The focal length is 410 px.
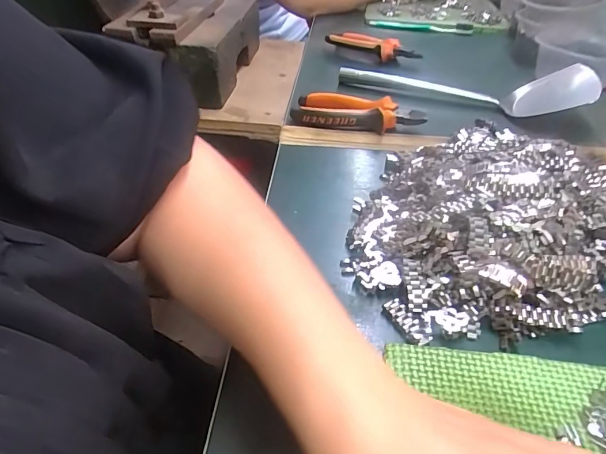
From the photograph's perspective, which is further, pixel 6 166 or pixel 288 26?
pixel 288 26

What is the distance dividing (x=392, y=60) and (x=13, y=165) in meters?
0.581

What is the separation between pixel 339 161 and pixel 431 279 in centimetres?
18.5

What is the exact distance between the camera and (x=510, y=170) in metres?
0.351

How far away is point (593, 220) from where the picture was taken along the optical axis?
331mm

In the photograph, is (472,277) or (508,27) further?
(508,27)

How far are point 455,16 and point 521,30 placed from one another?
0.671 ft

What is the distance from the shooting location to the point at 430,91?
54.3 centimetres

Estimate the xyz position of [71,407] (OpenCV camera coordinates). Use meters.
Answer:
(-0.080, 0.062, 0.142)

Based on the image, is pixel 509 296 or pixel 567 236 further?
pixel 567 236

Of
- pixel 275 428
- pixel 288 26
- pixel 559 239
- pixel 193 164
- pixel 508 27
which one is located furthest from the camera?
pixel 288 26

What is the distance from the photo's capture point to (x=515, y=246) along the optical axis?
0.291 metres

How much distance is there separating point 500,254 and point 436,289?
5.3 centimetres

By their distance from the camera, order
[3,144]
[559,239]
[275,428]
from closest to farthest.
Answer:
1. [3,144]
2. [275,428]
3. [559,239]

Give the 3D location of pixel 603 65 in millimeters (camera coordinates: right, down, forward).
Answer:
(387, -208, 530)

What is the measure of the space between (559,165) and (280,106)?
1.098 feet

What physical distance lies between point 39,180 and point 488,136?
40.3 cm

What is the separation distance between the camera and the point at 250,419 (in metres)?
0.223

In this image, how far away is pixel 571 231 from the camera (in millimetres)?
316

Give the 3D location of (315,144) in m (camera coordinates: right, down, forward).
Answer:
(0.015, -0.093, 0.466)

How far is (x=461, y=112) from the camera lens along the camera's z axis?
0.549m

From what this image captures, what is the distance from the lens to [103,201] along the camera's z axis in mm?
200

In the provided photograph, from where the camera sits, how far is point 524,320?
275mm
